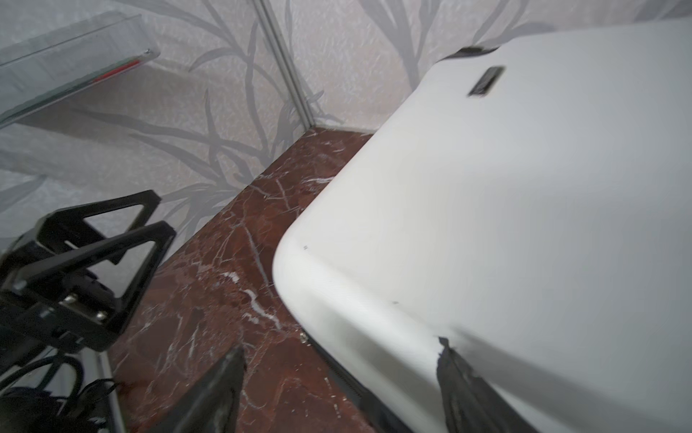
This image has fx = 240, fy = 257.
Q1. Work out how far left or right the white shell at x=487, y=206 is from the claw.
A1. Something like 0.088 m right.

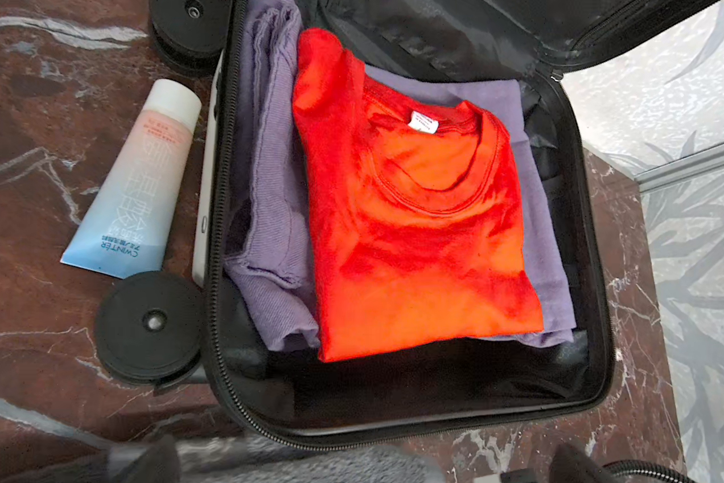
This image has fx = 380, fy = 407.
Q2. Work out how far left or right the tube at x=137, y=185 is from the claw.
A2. Something like 0.144 m left.

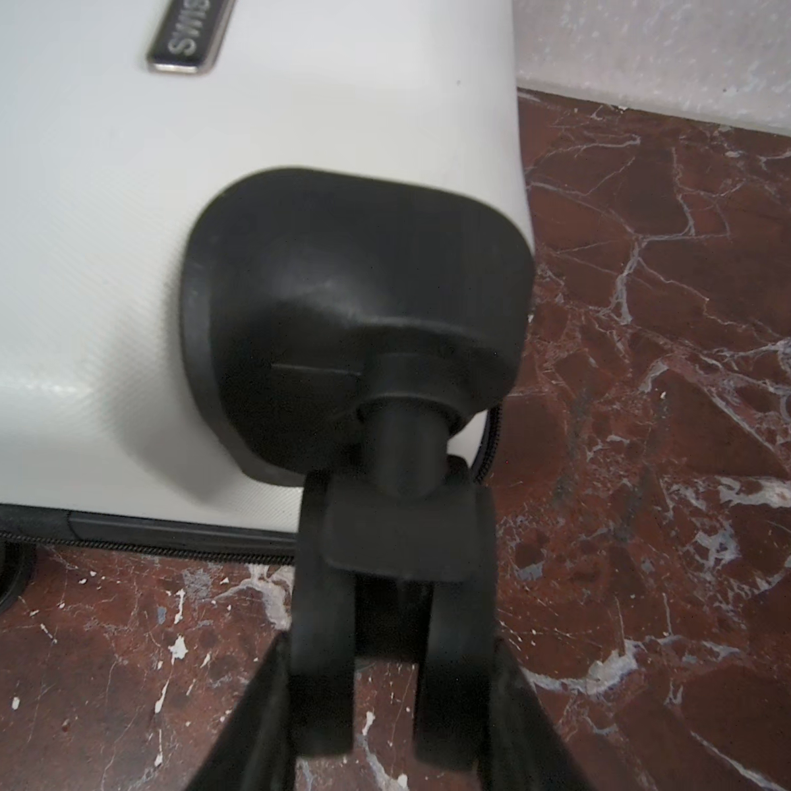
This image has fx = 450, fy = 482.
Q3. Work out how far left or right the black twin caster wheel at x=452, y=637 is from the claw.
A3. Something like 0.012 m right.

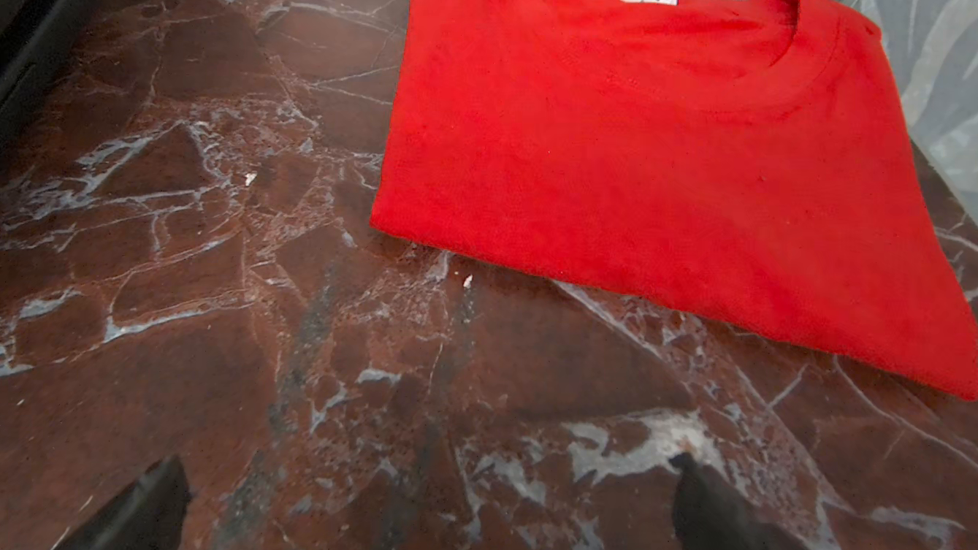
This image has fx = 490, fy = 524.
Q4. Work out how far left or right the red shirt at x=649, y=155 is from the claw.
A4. Something like 0.107 m right.

